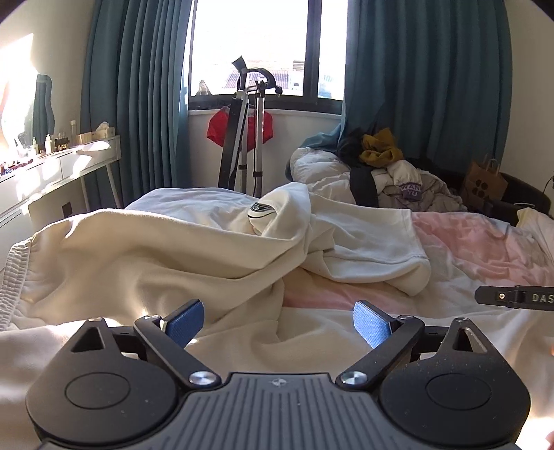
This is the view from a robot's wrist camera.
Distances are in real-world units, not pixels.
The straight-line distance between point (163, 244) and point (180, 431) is 260 mm.
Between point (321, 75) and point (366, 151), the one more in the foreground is point (366, 151).
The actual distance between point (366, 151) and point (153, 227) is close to 1122 mm.
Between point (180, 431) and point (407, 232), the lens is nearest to point (180, 431).
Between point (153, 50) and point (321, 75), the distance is 1085 mm.
